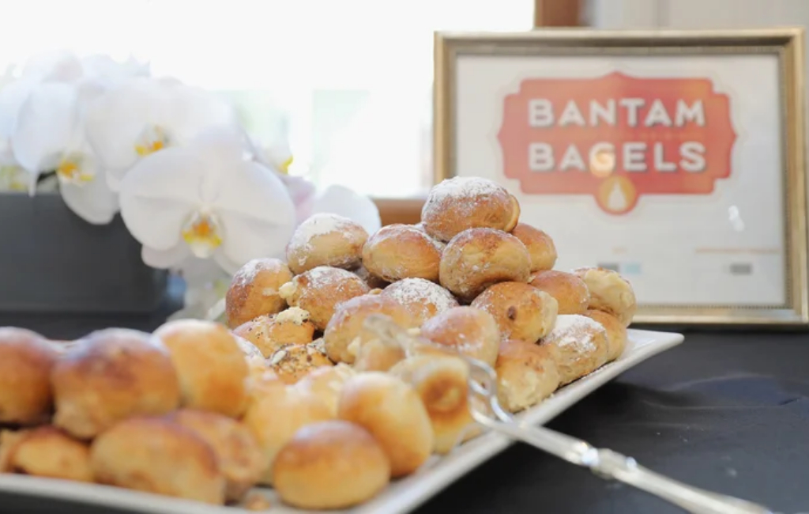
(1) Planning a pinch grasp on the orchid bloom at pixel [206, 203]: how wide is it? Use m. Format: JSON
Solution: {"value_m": 0.09}
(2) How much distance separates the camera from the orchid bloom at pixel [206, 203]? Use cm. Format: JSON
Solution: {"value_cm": 69}
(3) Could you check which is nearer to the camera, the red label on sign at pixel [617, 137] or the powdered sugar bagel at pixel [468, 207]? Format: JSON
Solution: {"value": "powdered sugar bagel"}
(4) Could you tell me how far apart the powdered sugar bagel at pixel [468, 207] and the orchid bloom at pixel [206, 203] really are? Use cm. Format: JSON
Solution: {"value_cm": 19}
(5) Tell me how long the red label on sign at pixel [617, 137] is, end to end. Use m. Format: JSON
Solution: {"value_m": 0.14}
